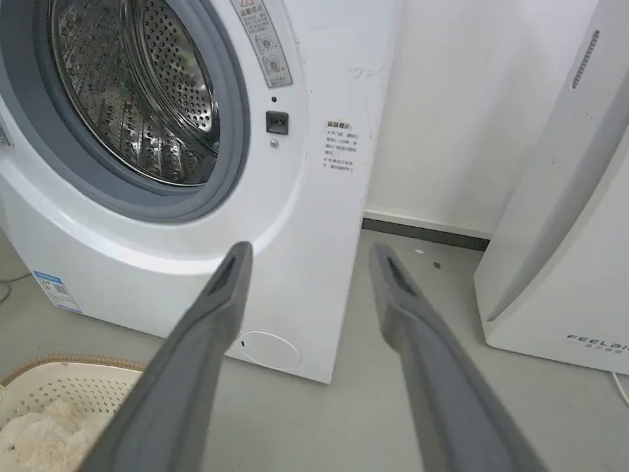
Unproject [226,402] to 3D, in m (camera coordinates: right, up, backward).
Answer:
(-0.159, -0.301, -0.576)

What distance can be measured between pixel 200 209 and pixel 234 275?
1.168 ft

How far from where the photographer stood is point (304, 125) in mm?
313

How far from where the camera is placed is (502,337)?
67.0 cm

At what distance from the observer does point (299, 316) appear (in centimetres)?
48.3

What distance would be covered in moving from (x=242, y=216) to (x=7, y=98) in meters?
0.34

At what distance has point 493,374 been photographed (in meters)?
0.66

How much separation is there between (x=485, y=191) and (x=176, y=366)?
0.92 metres

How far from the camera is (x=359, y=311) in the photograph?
76.5cm

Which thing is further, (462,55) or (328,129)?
(462,55)

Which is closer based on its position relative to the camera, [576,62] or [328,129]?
[328,129]

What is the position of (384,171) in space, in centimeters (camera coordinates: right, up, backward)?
(19.2, 17.8, -88.7)

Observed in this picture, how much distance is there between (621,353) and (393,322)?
79.3cm

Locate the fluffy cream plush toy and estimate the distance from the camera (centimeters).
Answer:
[44,439], 40.0 centimeters

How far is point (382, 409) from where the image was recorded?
592 mm

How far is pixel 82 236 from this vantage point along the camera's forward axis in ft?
1.65

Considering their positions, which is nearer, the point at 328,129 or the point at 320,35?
the point at 320,35

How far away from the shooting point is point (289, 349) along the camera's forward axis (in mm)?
546

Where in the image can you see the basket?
(77, 383)
